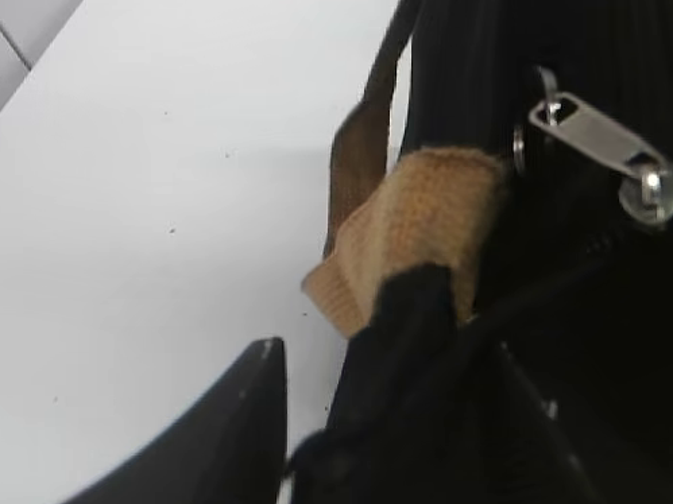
What's the camera's distance to the spot at (x=207, y=435)?
=> 8.6cm
how far is it the spot at (x=296, y=96) to the spot at (x=488, y=179)
=> 24.3cm
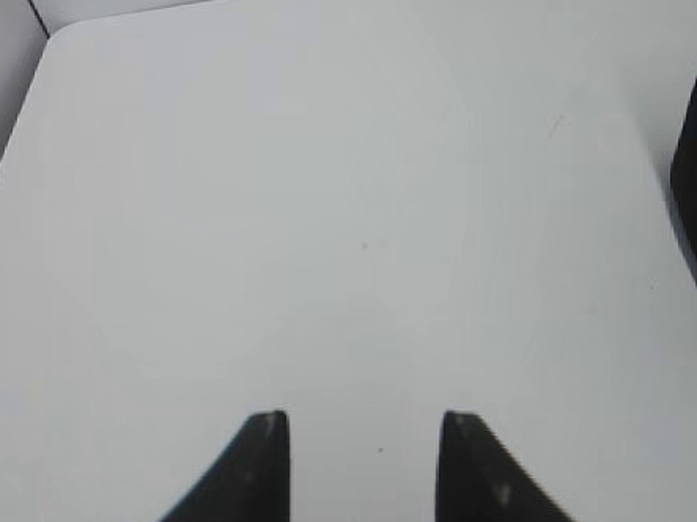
What's the camera's distance to the spot at (x=125, y=5)?
=> 69.2cm
how far is it the spot at (x=247, y=220) to the spot at (x=477, y=408)
=> 20.4cm
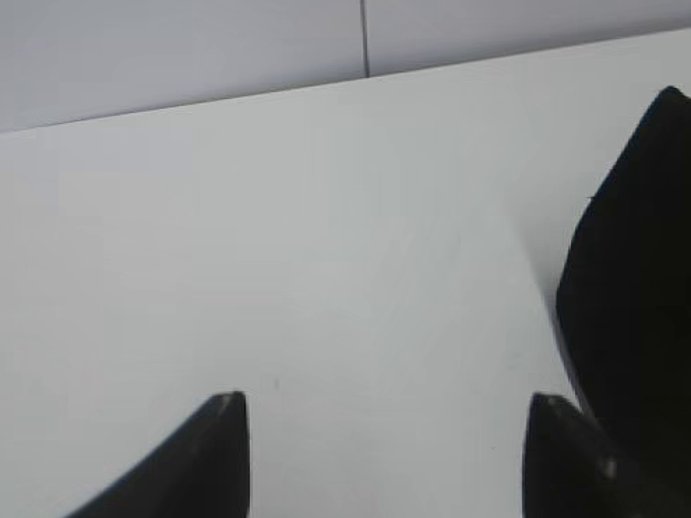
What's the camera's distance to the spot at (x=152, y=127)?
=> 58.2cm
how far is it the spot at (x=140, y=45) to the spot at (x=136, y=45)
=> 0.3cm
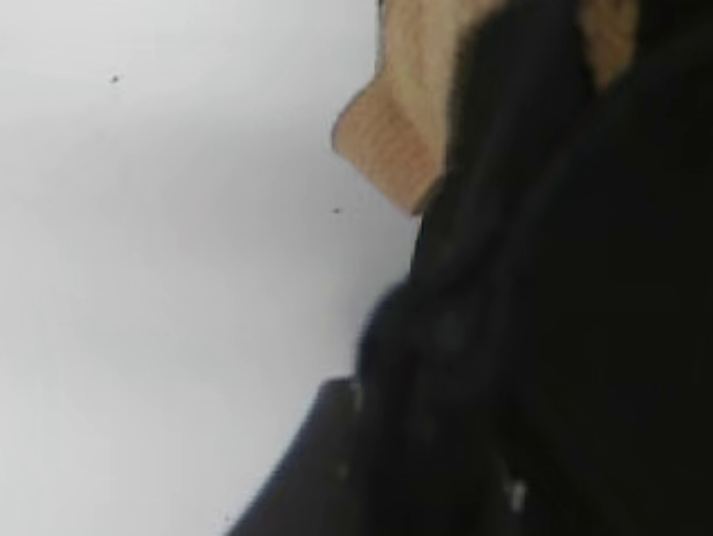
What's the camera's distance to the spot at (x=501, y=384)?
=> 8.3cm
how far is it the spot at (x=501, y=384) to the spot at (x=167, y=3)
=> 25.0cm
